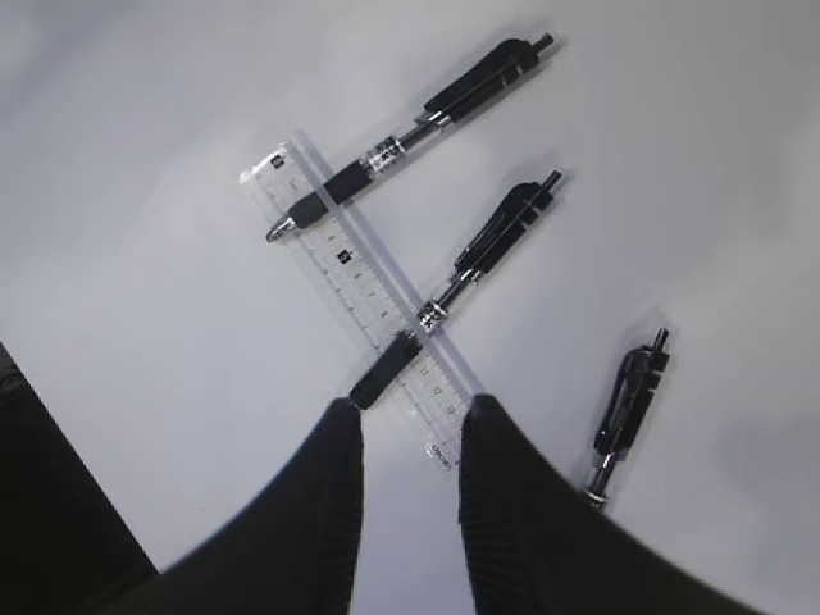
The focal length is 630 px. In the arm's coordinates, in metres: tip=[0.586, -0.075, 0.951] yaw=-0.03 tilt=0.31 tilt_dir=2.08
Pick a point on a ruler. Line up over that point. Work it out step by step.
Ruler: pixel (374, 301)
Going straight down, the gripper lands at: (455, 285)
Offset right in the picture ≈ -0.037 m
Offset up in the picture ≈ -0.010 m
Picture right, in the arm's axes = (cos(yaw), sin(yaw)) = (cos(-0.03), sin(-0.03)) = (1.000, -0.030)
Picture up, in the arm's axes = (-sin(yaw), cos(yaw)) = (0.030, 1.000)
Move = offset right × picture right + offset up × picture up = -0.037 × (1.000, -0.030) + (-0.010) × (0.030, 1.000) = (-0.037, -0.009) m
New position = tip + move = (0.586, -0.075) + (-0.037, -0.009) = (0.549, -0.084) m
Distance to move = √((-0.037)² + (-0.009)²) = 0.038 m
Lined up already (within 0.02 m)? 0.038 ≥ 0.02, so no
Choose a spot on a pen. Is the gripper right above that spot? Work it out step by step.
Pen: pixel (514, 58)
Going straight down, the gripper lands at: (455, 285)
Offset right in the picture ≈ 0.022 m
Offset up in the picture ≈ 0.093 m
Picture right, in the arm's axes = (cos(yaw), sin(yaw)) = (cos(-0.03), sin(-0.03)) = (1.000, -0.030)
Picture up, in the arm's axes = (-sin(yaw), cos(yaw)) = (0.030, 1.000)
Move = offset right × picture right + offset up × picture up = 0.022 × (1.000, -0.030) + 0.093 × (0.030, 1.000) = (0.025, 0.092) m
New position = tip + move = (0.586, -0.075) + (0.025, 0.092) = (0.611, 0.017) m
Distance to move = √(0.025² + 0.092²) = 0.095 m
Lined up (within 0.02 m)? 0.095 ≥ 0.02, so no
